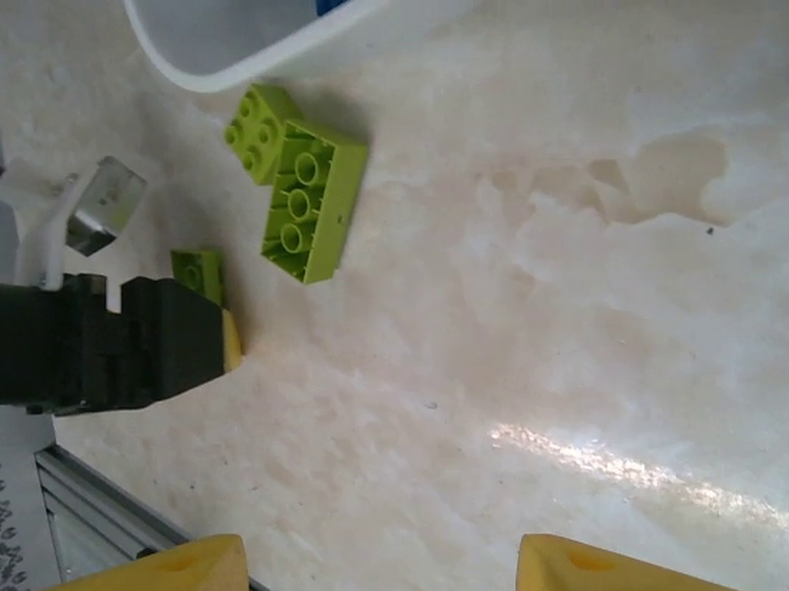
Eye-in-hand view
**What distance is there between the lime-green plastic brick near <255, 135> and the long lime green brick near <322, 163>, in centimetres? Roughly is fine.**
4 cm

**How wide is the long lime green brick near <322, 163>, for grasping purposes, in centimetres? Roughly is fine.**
4 cm

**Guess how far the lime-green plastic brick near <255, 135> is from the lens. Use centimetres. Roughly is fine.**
25 cm

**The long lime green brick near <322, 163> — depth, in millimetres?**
234 mm

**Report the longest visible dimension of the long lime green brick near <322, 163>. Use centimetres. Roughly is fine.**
6 cm

